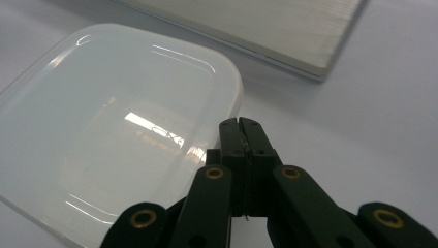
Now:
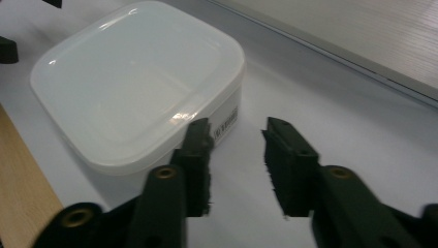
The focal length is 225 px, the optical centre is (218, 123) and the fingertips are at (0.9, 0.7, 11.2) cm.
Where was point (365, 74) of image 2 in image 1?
[248, 54]
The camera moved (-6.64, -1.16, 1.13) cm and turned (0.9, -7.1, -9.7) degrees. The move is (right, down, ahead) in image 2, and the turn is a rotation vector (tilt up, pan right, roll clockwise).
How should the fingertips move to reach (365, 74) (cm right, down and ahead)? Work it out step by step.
In image 1: (248, 54)
Lens distortion: small
Corrected for the turn = (248, 54) rotated by (-0.9, 7.1, 9.7) degrees = (288, 65)
Disparity in x = 288 − 365 = -77 px
Pixels from centre = 288 − 218 = 70 px
Depth = (focal length × move right − pixels from centre × move ahead) ÷ disparity = (225 × (-6.64) − 70 × 1.13) ÷ (-77) = (-1494 − 79.1) ÷ (-77) = -1573.1 ÷ (-77) = 20.4 cm
Right of the camera = (x − centre x) × depth ÷ focal length = (365 − 218) × 20.4 ÷ 225 = 13.3 cm
Down from the camera = (y − centre y) × depth ÷ focal length = (74 − 123) × 20.4 ÷ 225 = -4.4 cm
From the fingertips = (right, down, depth) − fingertips = (13.3, -4.4, 20.4) − (0.9, 0.7, 11.2) = (12.4, -5.1, 9.2) cm
Between the fingers? no
